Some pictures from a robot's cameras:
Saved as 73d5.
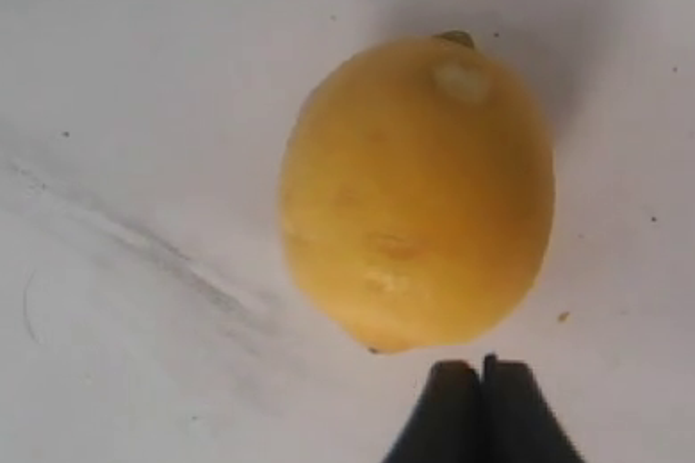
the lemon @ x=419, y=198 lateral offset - Left: 10 mm.
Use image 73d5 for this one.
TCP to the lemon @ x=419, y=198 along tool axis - 46 mm.
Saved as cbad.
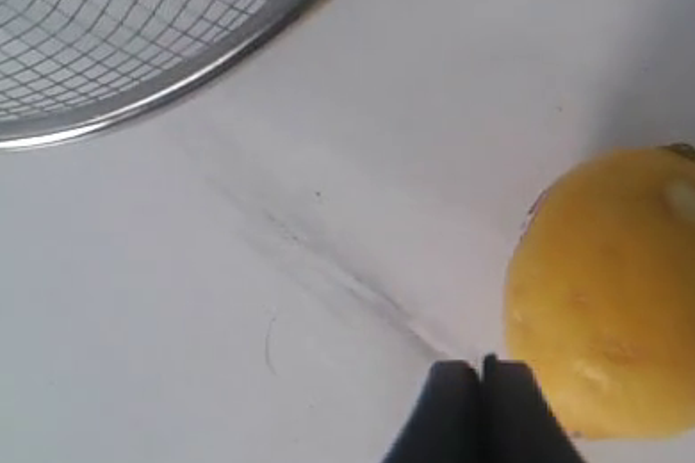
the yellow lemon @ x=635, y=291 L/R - Right.
